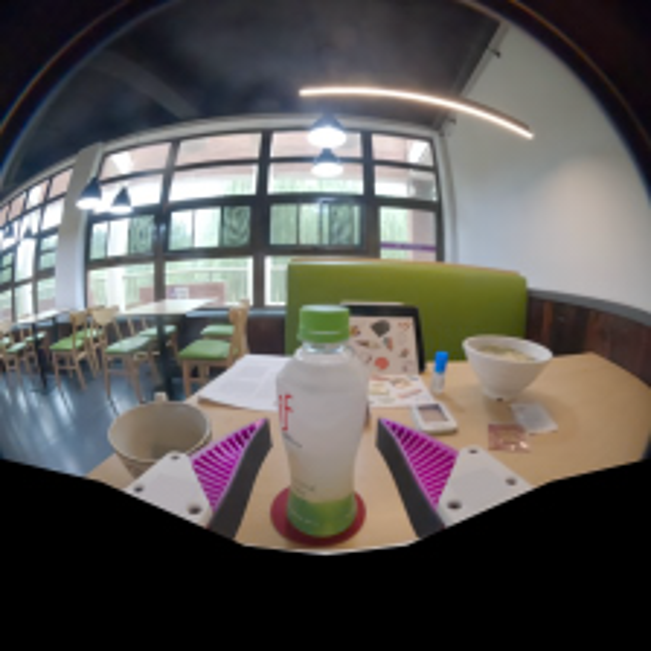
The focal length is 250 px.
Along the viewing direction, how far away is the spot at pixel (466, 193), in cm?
The spot at pixel (466, 193) sits about 220.0 centimeters away.
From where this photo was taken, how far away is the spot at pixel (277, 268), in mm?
Roughly 3031 millimeters.
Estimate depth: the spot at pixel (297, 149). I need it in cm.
I'd say 266.9 centimeters.
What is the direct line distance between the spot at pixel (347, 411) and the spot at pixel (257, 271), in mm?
Around 3072 millimeters, point to point.
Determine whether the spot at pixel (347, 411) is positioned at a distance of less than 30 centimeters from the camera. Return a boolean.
true
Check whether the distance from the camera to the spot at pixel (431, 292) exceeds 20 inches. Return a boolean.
true
